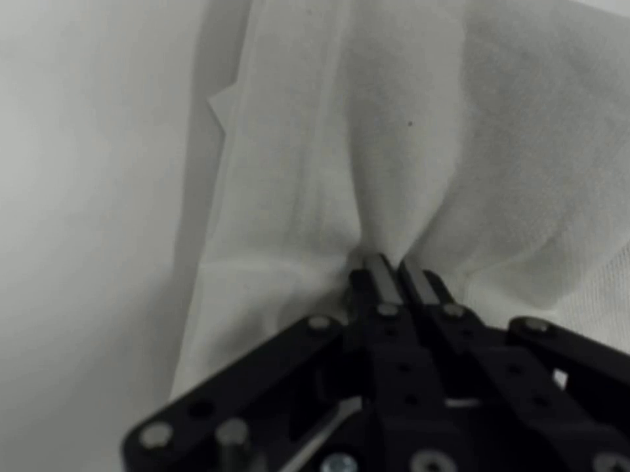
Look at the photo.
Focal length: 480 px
Now find how far the point at (253, 342) is from the folded white towel @ (405, 130).
Answer:
distance from the folded white towel @ (405, 130) to the point at (253, 342) is roughly 3.3 inches
How far is the folded white towel @ (405, 130) from me, looking through this camera?
Answer:
The camera sees the folded white towel @ (405, 130) at a depth of 6.0 inches.
I want to know how far the point at (229, 69) is from the camera.
Answer:
Along the camera's viewing axis, the point at (229, 69) is 6.4 inches out.
How far off is the point at (539, 295) from whoever took this picture?
Answer:
The estimated depth of the point at (539, 295) from the camera is 6.5 inches.
Please determine how far apart the point at (539, 295) and the point at (140, 117) are.
Answer:
Between the point at (539, 295) and the point at (140, 117), the distance is 5.7 inches.
Say the depth of the point at (140, 117).
Answer:
The point at (140, 117) has a depth from the camera of 6.2 inches.
How far is the point at (293, 269) from me, looking through this camera?
Answer:
As far as I can tell, the point at (293, 269) is 6.4 inches from the camera.
